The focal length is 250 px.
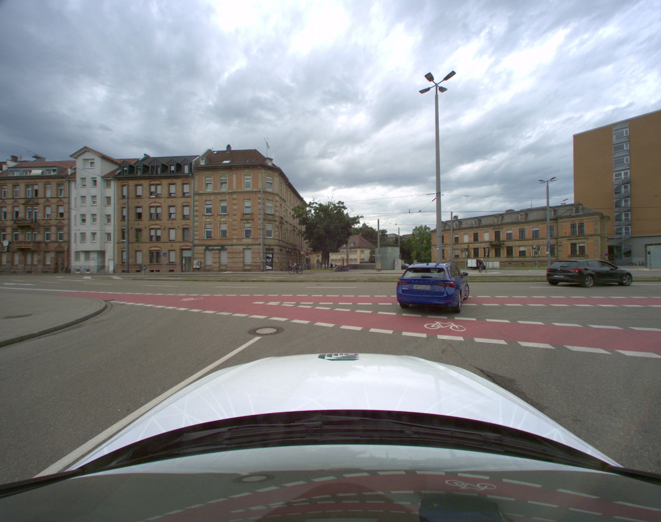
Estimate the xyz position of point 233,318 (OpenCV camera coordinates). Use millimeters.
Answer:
(-2723, 1577, 6650)

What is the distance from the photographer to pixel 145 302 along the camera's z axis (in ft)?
33.5

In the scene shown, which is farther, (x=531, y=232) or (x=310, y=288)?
(x=531, y=232)

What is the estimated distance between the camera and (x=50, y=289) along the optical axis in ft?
50.5

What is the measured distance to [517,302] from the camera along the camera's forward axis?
863cm

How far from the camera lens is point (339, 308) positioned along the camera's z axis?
7.96m

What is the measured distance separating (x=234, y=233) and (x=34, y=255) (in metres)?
32.6

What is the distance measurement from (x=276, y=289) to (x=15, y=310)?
9.20 m

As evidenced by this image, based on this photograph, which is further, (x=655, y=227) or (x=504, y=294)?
(x=655, y=227)

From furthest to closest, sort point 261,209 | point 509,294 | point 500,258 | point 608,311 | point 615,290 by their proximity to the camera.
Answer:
point 500,258 > point 261,209 > point 615,290 > point 509,294 > point 608,311

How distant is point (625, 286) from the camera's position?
12.7m

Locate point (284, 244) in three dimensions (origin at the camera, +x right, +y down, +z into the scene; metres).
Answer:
(-8.45, -2.40, 41.04)

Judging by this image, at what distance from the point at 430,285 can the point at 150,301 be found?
1121cm

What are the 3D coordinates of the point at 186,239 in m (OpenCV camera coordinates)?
(-22.19, -2.94, 36.96)

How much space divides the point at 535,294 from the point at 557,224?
61026mm

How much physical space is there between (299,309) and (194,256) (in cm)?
3488

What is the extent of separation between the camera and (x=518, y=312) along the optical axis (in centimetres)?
711

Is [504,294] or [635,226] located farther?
[635,226]

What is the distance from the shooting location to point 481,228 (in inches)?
2623

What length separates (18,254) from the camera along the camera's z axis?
38.7 m

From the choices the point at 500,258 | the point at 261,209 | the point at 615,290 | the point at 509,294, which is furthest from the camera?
the point at 500,258

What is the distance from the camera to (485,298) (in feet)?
31.3

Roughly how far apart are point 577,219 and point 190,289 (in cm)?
7077
